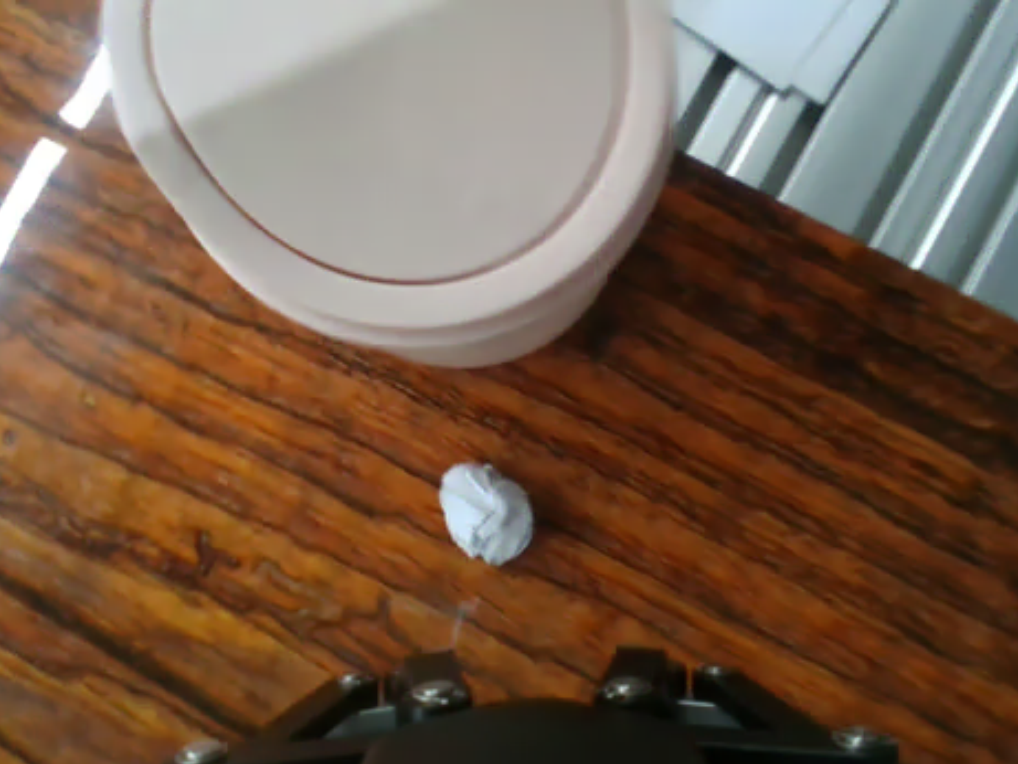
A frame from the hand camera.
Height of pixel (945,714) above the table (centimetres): 0.0
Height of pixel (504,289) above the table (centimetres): 14.2
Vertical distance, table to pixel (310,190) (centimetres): 15.3
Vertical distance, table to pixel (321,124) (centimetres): 15.7
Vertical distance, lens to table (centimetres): 37.8
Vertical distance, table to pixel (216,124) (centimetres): 16.0
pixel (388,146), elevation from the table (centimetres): 15.4
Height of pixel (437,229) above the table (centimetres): 14.6
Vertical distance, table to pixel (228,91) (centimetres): 16.2
